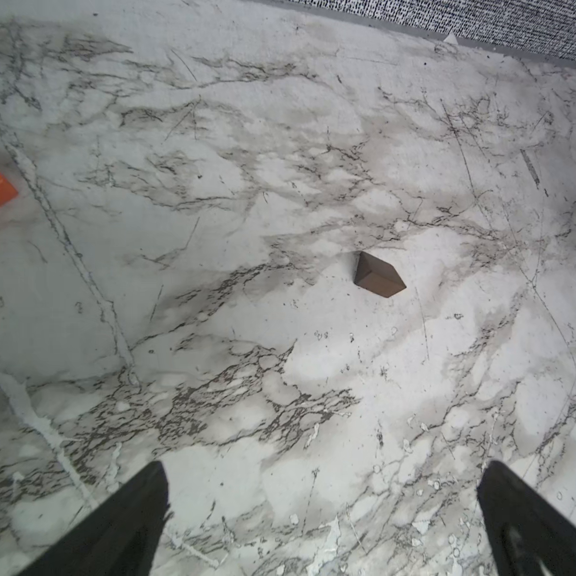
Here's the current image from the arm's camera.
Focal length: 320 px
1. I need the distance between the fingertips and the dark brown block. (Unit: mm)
152mm
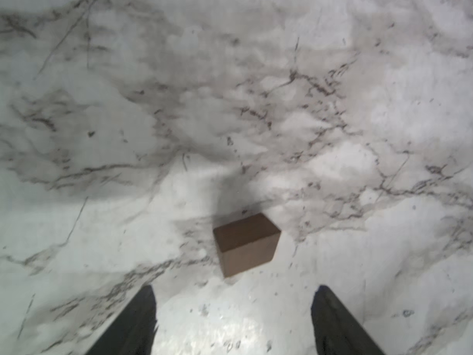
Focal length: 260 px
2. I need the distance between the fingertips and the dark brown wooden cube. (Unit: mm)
33mm
